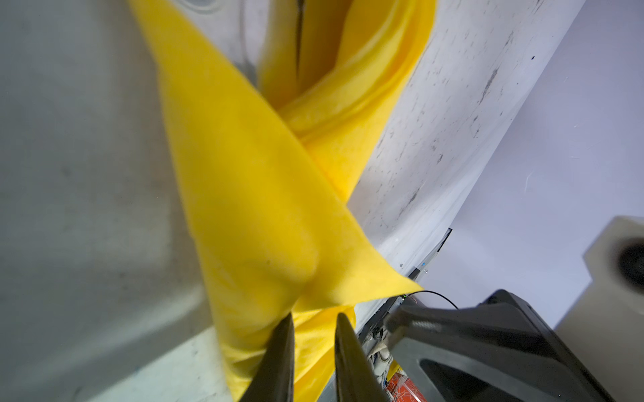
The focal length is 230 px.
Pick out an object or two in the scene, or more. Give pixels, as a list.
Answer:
- napkin [261, 208]

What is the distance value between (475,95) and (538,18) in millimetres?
106

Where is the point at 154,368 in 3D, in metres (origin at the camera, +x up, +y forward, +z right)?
(-0.053, 0.074, -0.053)

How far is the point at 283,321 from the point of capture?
8.6cm

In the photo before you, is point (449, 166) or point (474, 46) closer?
point (474, 46)

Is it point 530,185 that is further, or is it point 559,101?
point 530,185

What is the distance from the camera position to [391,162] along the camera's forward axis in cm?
12.7

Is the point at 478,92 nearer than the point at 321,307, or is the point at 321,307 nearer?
the point at 321,307

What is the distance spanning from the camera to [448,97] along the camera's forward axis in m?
0.141

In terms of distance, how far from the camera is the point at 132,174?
1.71 inches

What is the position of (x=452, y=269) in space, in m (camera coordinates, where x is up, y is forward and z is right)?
(-0.198, 0.667, 0.403)

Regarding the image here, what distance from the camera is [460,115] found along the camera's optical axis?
175mm

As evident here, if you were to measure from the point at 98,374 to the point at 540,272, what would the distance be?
2.461 feet

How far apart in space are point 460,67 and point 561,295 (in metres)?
0.659

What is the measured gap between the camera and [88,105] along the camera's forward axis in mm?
35

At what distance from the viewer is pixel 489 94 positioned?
211mm

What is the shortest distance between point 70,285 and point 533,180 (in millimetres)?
682

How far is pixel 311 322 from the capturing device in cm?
10.4
